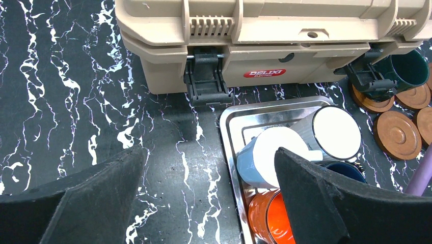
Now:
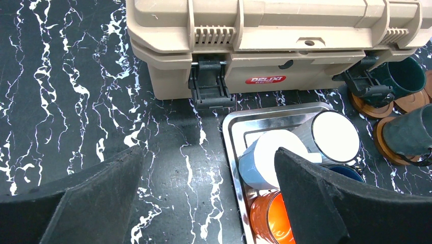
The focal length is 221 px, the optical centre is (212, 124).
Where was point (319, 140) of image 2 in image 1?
[320, 136]
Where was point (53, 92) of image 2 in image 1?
[41, 87]
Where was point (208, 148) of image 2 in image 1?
[204, 144]
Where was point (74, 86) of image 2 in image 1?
[64, 80]
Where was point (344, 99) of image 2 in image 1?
[344, 92]
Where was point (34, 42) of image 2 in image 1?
[19, 32]
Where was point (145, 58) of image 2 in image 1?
[137, 51]
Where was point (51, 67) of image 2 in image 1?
[38, 59]
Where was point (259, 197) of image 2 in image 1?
[257, 196]
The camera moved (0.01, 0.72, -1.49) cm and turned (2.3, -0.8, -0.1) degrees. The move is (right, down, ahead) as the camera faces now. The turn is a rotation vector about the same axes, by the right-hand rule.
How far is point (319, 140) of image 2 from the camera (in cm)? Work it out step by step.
Match in image 1: (320, 136)
Lens distortion: small
With the camera's turn undone = (320, 136) rotated by (-2.3, 0.8, 0.1) degrees = (324, 145)
Parallax in x = 324 - 319 = 5 px, too small to triangulate
Estimated depth: about 34.0 cm
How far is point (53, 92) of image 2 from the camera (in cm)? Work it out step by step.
Match in image 1: (41, 87)
Lens distortion: small
With the camera's turn undone = (41, 87) rotated by (-2.3, 0.8, 0.1) degrees = (47, 96)
Parallax in x = 47 - 53 = -6 px, too small to triangulate
Estimated depth: about 39.0 cm
